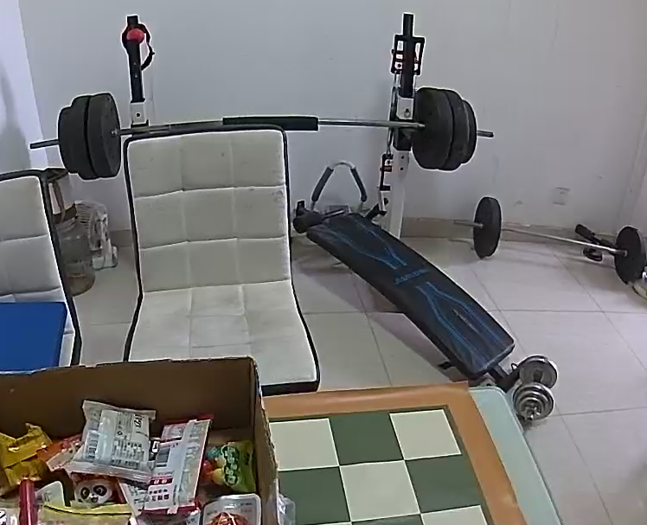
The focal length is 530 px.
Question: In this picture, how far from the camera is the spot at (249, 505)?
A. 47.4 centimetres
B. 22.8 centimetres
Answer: A

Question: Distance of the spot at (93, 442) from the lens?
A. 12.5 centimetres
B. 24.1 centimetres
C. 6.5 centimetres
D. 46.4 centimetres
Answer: D

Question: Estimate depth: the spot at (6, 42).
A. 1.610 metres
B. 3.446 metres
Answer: A

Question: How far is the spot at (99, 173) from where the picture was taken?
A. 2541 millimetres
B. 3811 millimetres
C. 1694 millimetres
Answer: C

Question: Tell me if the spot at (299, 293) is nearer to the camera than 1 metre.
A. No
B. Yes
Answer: A

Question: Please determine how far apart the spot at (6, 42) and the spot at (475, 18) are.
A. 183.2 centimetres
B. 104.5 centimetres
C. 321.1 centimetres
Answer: A

